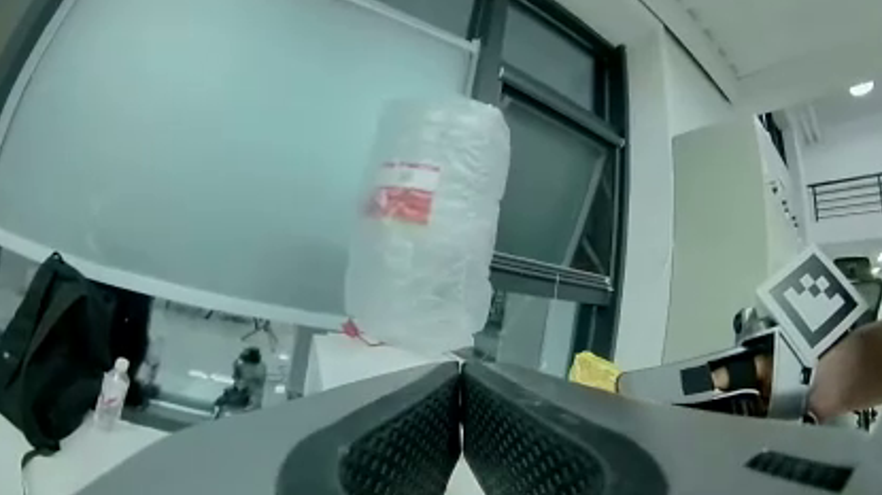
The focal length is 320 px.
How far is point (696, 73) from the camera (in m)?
2.11
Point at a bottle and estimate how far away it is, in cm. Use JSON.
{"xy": [428, 224], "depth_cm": 52.0}
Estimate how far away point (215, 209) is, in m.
0.91
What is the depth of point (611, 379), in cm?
24.0
